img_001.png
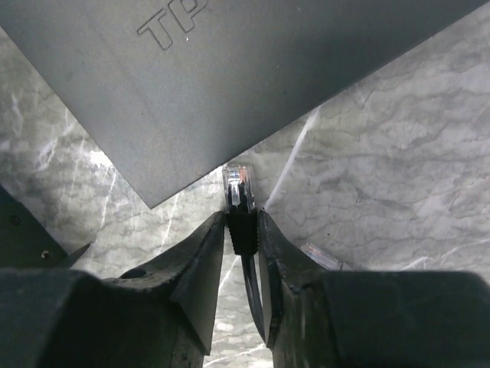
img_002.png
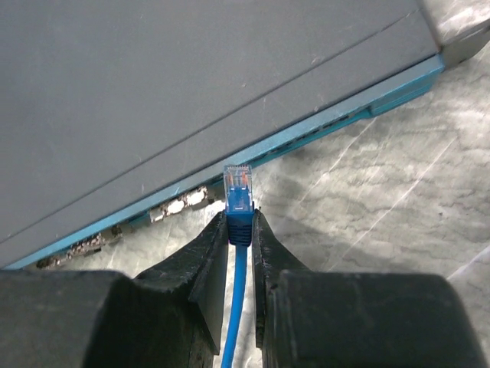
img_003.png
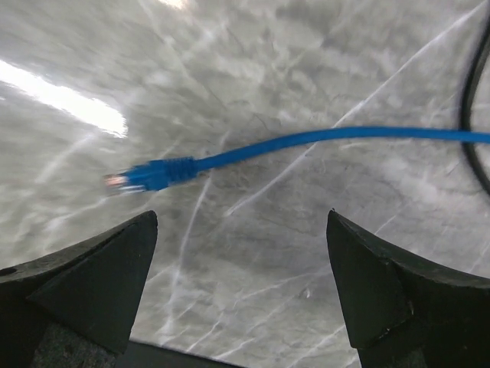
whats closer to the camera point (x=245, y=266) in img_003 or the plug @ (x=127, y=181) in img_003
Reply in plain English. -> Of point (x=245, y=266) in img_003 and the plug @ (x=127, y=181) in img_003, the camera is closer to the plug @ (x=127, y=181) in img_003.
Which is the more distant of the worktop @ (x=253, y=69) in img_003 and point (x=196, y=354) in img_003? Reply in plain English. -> From the camera's viewpoint, the farther of the worktop @ (x=253, y=69) in img_003 and point (x=196, y=354) in img_003 is point (x=196, y=354) in img_003.
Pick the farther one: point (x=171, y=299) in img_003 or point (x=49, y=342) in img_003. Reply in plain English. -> Comparing point (x=171, y=299) in img_003 with point (x=49, y=342) in img_003, the object at greater depth is point (x=171, y=299) in img_003.
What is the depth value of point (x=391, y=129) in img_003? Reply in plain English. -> The z-distance from the camera to point (x=391, y=129) in img_003 is 0.172 meters.
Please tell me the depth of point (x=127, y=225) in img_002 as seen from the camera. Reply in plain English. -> Point (x=127, y=225) in img_002 appears at a camera distance of 0.182 meters.
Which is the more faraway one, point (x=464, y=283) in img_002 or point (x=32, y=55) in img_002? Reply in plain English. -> Of the two, point (x=464, y=283) in img_002 and point (x=32, y=55) in img_002, the farther is point (x=32, y=55) in img_002.
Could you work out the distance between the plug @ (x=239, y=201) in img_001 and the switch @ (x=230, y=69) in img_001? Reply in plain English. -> Measured in 3D, the distance from the plug @ (x=239, y=201) in img_001 to the switch @ (x=230, y=69) in img_001 is 0.060 meters.
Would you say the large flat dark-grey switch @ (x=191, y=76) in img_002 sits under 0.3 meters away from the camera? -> yes
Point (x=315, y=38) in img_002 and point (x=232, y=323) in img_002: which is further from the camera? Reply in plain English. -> Of point (x=315, y=38) in img_002 and point (x=232, y=323) in img_002, the more remote from the camera is point (x=232, y=323) in img_002.
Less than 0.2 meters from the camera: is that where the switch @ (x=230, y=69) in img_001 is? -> yes
